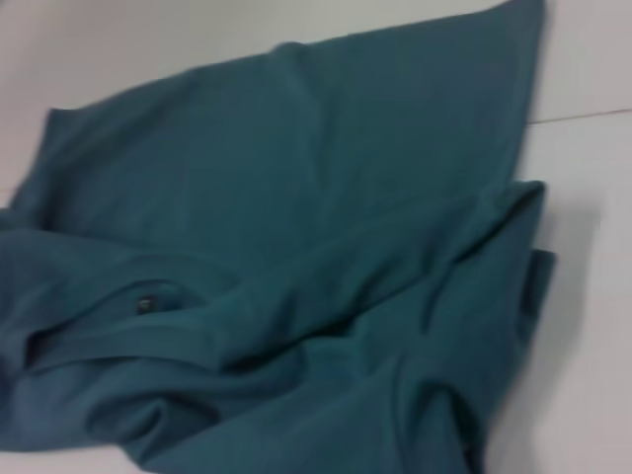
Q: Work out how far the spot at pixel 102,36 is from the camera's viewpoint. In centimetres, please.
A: The camera is separated from the spot at pixel 102,36 by 82.0 centimetres.
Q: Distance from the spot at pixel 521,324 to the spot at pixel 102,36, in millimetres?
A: The direct distance between the spot at pixel 102,36 and the spot at pixel 521,324 works out to 726 millimetres.
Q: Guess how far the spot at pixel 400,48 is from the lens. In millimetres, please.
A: From the lens, the spot at pixel 400,48 is about 508 millimetres away.
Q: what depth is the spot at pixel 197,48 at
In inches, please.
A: From the viewpoint of this photo, the spot at pixel 197,48 is 26.5 inches away.
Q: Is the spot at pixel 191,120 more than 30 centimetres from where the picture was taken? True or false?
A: true
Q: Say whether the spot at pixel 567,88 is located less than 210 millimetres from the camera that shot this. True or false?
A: false
